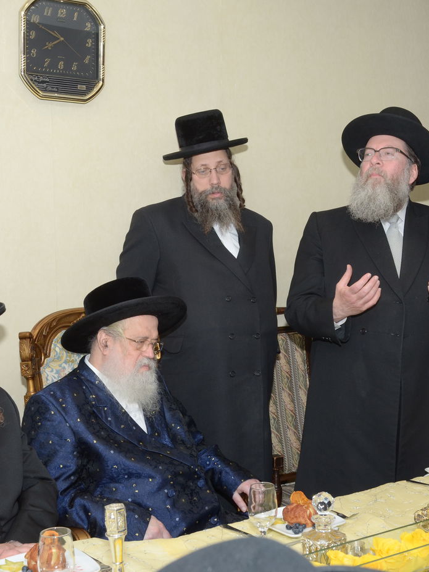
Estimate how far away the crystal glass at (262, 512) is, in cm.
214.4
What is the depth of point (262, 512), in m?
2.11
